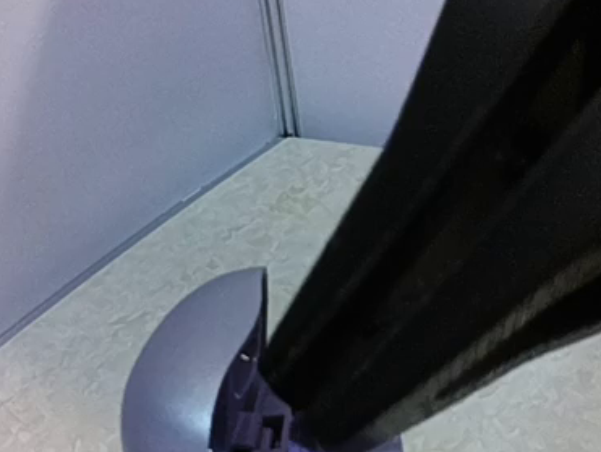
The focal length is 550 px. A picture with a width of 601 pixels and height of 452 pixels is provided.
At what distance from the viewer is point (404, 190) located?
0.06 meters

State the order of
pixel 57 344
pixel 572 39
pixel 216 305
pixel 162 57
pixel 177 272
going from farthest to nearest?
pixel 162 57, pixel 177 272, pixel 57 344, pixel 216 305, pixel 572 39

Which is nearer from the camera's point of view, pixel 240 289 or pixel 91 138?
pixel 240 289

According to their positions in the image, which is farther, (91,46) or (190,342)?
(91,46)

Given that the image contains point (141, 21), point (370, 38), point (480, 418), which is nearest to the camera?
point (480, 418)

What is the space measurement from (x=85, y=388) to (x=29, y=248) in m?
0.23

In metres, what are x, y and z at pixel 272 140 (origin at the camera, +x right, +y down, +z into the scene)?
(-0.053, -0.164, 1.046)

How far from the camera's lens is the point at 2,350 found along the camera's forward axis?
0.57 m

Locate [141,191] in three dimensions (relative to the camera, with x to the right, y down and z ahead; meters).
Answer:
(-0.233, -0.051, 0.790)

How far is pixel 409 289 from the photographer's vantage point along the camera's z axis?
0.07 m

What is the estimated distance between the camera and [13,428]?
46.5cm

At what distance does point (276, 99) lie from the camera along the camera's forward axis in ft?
3.40

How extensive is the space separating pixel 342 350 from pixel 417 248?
0.051ft

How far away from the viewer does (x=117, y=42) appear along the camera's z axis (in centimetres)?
70.0

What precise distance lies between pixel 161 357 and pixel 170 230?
2.310 feet

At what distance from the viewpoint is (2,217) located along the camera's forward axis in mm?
599

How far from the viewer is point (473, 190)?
0.06 m

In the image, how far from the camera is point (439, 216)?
63 mm

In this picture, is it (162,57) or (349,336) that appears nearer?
(349,336)

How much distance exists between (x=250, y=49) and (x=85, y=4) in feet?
1.18

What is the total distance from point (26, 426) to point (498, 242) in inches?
21.12

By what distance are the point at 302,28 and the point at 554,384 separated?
0.76 m

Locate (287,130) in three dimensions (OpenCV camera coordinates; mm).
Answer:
(-26, -188, 1077)
